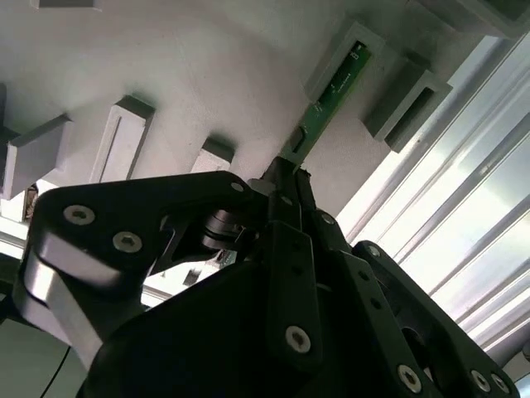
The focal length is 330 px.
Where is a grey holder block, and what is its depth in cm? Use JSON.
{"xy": [407, 103], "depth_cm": 14.2}
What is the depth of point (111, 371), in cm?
5.1
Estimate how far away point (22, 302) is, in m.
0.076
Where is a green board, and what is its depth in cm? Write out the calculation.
Location: (320, 112)
Edges: (288, 159), (366, 47)
Apparent size = √((366 − 288)² + (159 − 47)²) = 136 px
True size ≈ 6.0 cm
Distance = focal length × true size ÷ apparent size = 330 × 6.0 ÷ 136 = 14.6 cm
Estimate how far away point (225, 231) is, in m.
0.110
